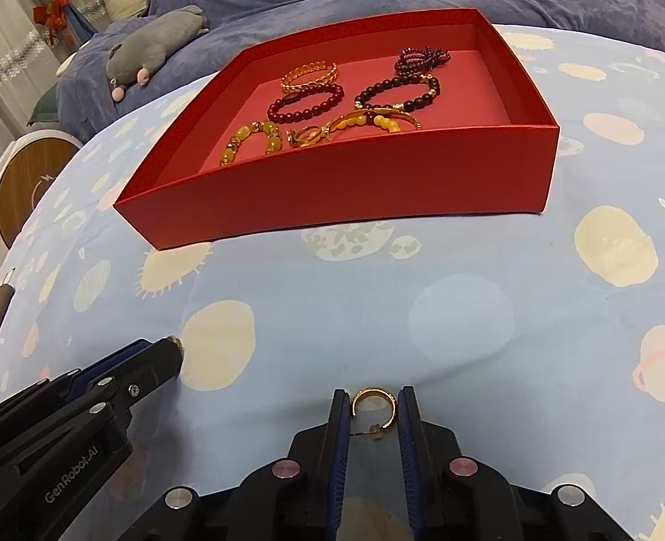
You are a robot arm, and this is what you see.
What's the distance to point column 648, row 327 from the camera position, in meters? About 0.101 meters
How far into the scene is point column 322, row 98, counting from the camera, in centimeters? About 28.3 centimeters
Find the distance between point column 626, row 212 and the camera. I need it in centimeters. About 13.5 centimeters
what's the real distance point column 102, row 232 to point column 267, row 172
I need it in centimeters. About 22.7 centimeters
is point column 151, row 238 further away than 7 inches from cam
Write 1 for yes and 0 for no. 1
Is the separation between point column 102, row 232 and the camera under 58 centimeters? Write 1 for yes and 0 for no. 1
